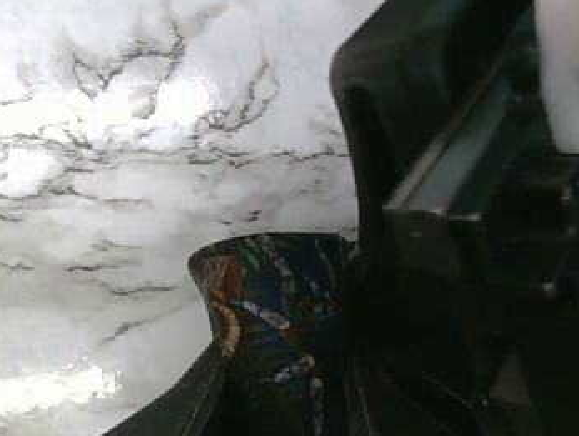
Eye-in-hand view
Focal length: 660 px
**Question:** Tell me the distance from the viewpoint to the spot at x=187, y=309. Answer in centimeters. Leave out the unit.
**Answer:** 19.2

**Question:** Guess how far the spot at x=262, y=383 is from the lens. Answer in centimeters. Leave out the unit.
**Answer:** 11.0

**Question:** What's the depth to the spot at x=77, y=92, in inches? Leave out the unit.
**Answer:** 7.3

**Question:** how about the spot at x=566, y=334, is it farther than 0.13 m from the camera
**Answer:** no

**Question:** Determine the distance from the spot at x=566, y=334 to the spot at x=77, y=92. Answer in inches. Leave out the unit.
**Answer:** 6.0

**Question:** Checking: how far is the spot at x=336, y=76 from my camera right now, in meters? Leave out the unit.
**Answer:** 0.084

